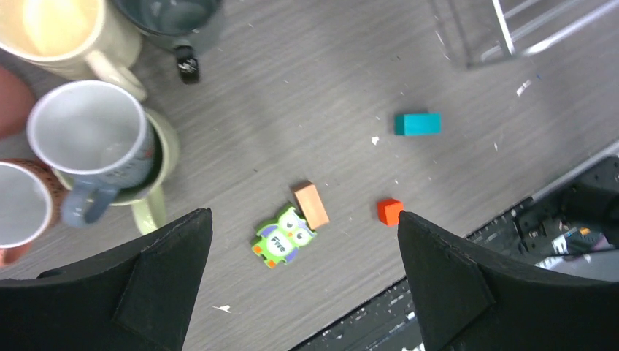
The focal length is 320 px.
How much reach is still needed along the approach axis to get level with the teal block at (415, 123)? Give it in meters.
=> 0.211 m
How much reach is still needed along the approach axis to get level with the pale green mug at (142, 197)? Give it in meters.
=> 0.076 m
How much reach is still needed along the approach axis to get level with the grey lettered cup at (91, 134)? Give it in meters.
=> 0.100 m
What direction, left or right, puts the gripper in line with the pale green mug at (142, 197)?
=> left
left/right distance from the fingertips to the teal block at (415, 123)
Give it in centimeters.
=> right: 13.1 cm
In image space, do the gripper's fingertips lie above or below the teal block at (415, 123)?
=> below
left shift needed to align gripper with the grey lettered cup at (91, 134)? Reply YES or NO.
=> YES
